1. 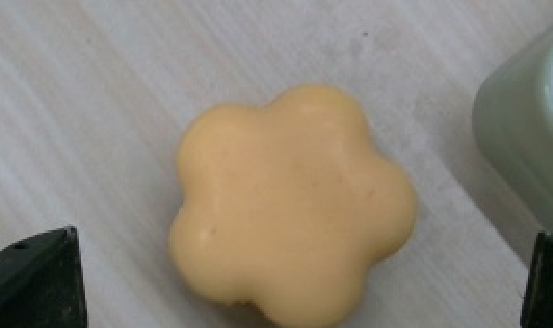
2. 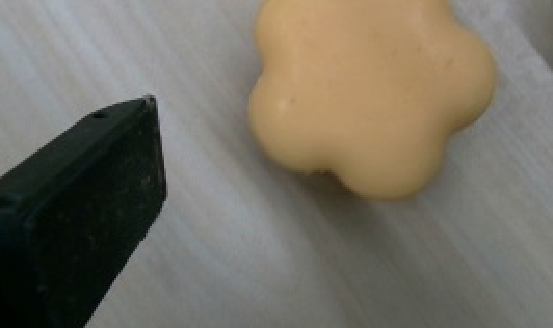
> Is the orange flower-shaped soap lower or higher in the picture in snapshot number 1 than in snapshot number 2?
lower
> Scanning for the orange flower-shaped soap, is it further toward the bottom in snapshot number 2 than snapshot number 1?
no
